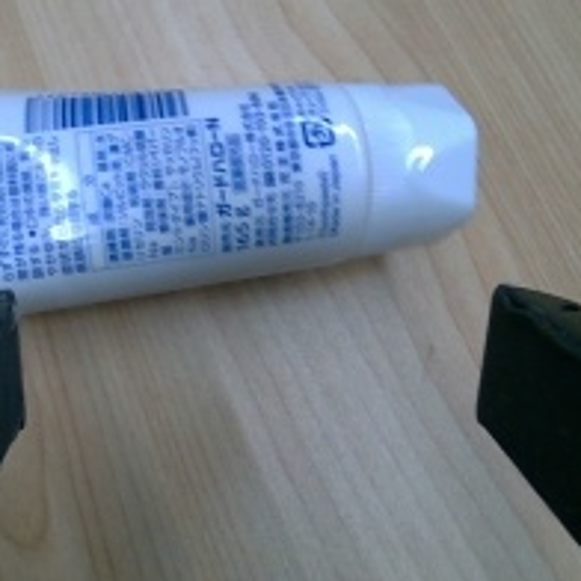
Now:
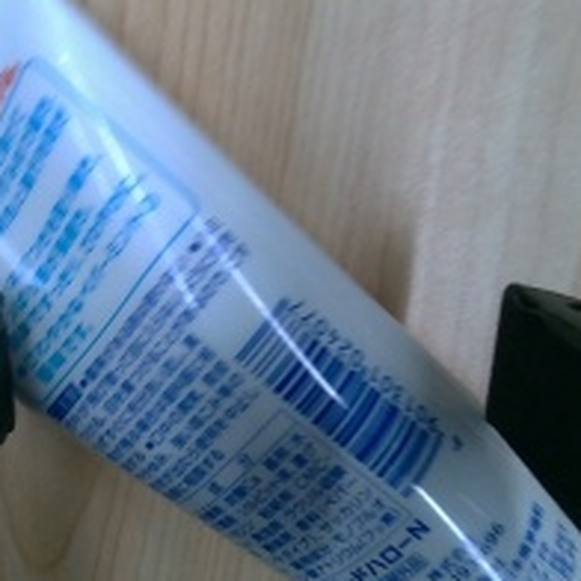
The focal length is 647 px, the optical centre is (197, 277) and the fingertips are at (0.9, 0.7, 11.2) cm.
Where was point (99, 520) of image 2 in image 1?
[62, 464]
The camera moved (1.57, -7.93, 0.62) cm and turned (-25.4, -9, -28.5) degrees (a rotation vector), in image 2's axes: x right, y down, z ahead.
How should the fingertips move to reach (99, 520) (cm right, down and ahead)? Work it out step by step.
Same point in image 1: (62, 464)
Lens distortion: small
Without the rotation = (62, 464) rotated by (25.4, 9, 28.5) degrees = (164, 122)
Disparity in y = 122 − 520 = -398 px
Pixels from centre = 122 − 277 = -155 px
Depth = (focal length × move down − pixels from centre × move ahead) ÷ disparity = (647 × (-7.93) − (-155) × 0.62) ÷ (-398) = (-5130.71 − (-96.1)) ÷ (-398) = -5034.61 ÷ (-398) = 12.6 cm
Right of the camera = (x − centre x) × depth ÷ focal length = (99 − 197) × 12.6 ÷ 647 = -1.9 cm
Down from the camera = (y − centre y) × depth ÷ focal length = (520 − 277) × 12.6 ÷ 647 = 4.7 cm
From the fingertips = (right, down, depth) − fingertips = (-1.9, 4.7, 12.6) − (0.9, 0.7, 11.2) = (-2.8, 4.0, 1.4) cm
If I closed now, would that point be between the fingertips? no
